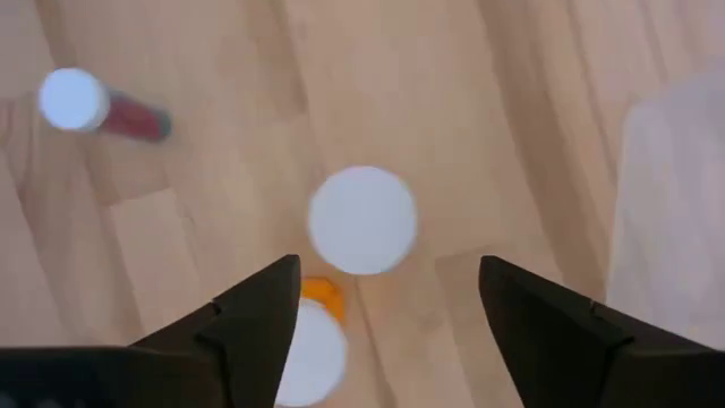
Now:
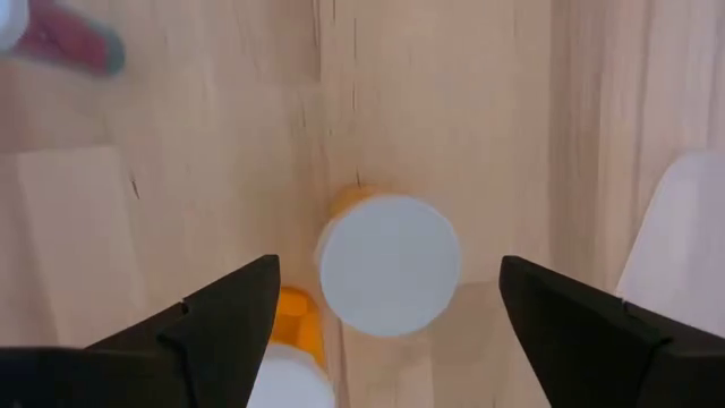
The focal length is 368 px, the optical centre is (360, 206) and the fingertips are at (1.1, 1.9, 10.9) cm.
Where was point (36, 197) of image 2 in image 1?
[124, 235]
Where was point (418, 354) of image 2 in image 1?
[438, 319]
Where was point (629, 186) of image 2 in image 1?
[596, 138]
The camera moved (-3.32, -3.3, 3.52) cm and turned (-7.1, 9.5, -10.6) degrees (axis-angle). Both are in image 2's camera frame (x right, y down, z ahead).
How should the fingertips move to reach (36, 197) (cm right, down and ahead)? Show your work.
Same point in image 1: (124, 235)
Lens distortion: small
With the camera's turn undone = (124, 235) rotated by (7.1, -9.5, 10.6) degrees = (28, 134)
Disparity in y = 134 − 197 = -63 px
Pixels from centre = 134 − 206 = -72 px
Depth = (focal length × move down − pixels from centre × move ahead) / disparity = (368 × (-3.3) − (-72) × 3.52) / (-63) = (-1214.4 − (-253.44)) / (-63) = -960.96 / (-63) = 15.3 cm
Right of the camera = (x − centre x) × depth / focal length = (36 − 360) × 15.3 / 368 = -13.5 cm
Down from the camera = (y − centre y) × depth / focal length = (197 − 206) × 15.3 / 368 = -0.4 cm
Offset = (right, down, depth) − fingertips = (-13.5, -0.4, 15.3) − (1.1, 1.9, 10.9) = (-14.6, -2.3, 4.4) cm
Would the fingertips close on that exact spot? no
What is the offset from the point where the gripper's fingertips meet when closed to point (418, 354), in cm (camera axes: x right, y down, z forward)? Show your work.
Same point in image 1: (438, 319)
Lens distortion: small
With the camera's turn undone = (438, 319) rotated by (7.1, -9.5, 10.6) degrees = (358, 276)
Disparity in y = 276 − 354 = -78 px
Pixels from centre = 276 − 206 = 70 px
Depth = (focal length × move down − pixels from centre × move ahead) / disparity = (368 × (-3.3) − 70 × 3.52) / (-78) = (-1214.4 − 246.4) / (-78) = -1460.8 / (-78) = 18.7 cm
Right of the camera = (x − centre x) × depth / focal length = (418 − 360) × 18.7 / 368 = 2.9 cm
Down from the camera = (y − centre y) × depth / focal length = (354 − 206) × 18.7 / 368 = 7.5 cm
Offset = (right, down, depth) − fingertips = (2.9, 7.5, 18.7) − (1.1, 1.9, 10.9) = (1.8, 5.6, 7.8) cm
Would the fingertips close on that exact spot? no
